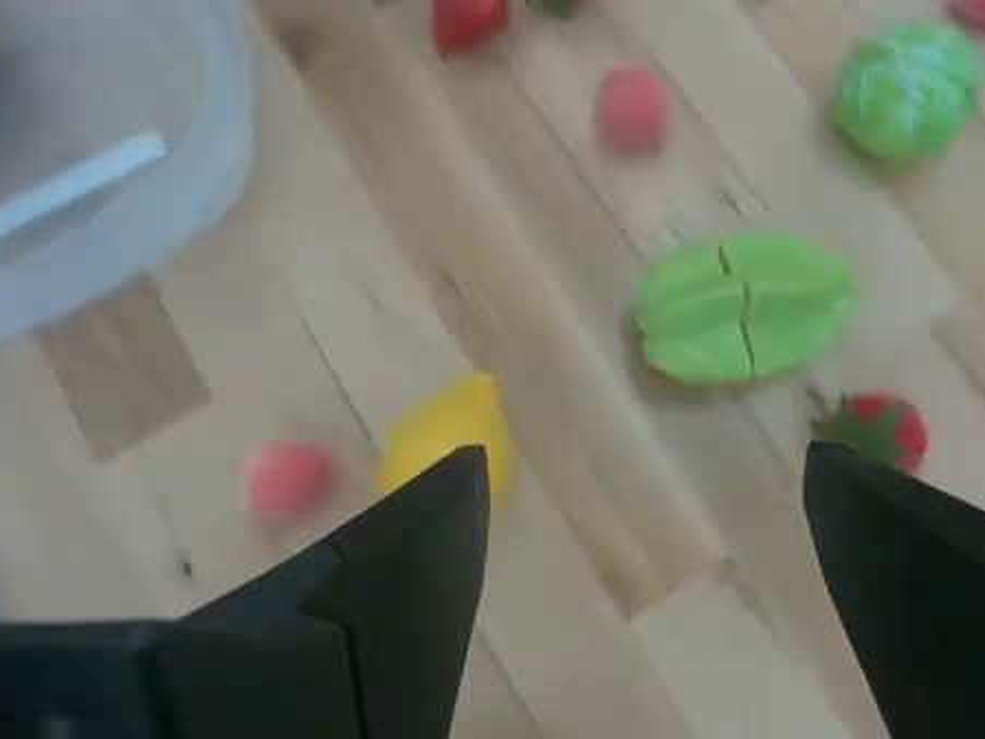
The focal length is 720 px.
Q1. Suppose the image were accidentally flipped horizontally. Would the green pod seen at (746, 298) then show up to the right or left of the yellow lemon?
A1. left

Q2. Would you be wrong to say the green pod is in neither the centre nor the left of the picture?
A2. no

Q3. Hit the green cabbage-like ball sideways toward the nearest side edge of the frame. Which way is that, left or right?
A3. right

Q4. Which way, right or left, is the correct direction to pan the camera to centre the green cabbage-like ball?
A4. right

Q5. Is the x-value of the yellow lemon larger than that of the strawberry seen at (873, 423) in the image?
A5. no

